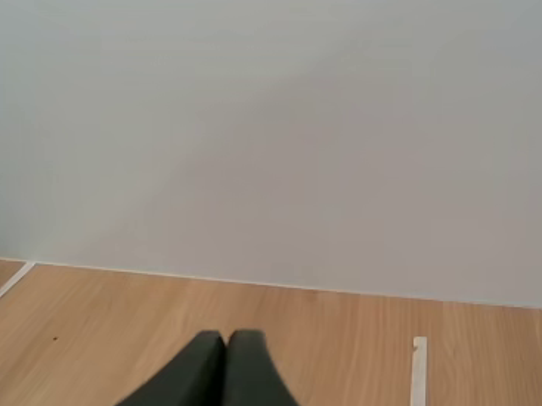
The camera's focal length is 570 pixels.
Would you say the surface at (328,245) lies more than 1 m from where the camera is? nope
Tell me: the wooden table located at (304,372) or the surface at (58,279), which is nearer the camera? the wooden table located at (304,372)
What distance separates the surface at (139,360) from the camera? 0.519 m
